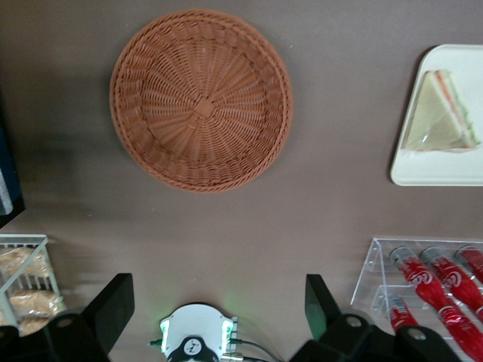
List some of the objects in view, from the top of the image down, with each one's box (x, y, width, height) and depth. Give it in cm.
- brown wicker basket: [110, 10, 183, 182], 50.7 cm
- white rectangular tray: [391, 44, 92, 142], 50.9 cm
- packaged sandwich: [404, 70, 76, 82], 54.6 cm
- white plastic basket: [0, 234, 60, 93], 66.2 cm
- clear plastic bin: [351, 238, 132, 123], 73.3 cm
- packaged sandwich: [0, 247, 53, 31], 61.0 cm
- red cola bottle: [420, 247, 63, 74], 60.6 cm
- red cola bottle: [389, 247, 94, 115], 59.8 cm
- packaged sandwich: [9, 290, 57, 28], 66.6 cm
- red cola bottle: [387, 293, 31, 39], 62.1 cm

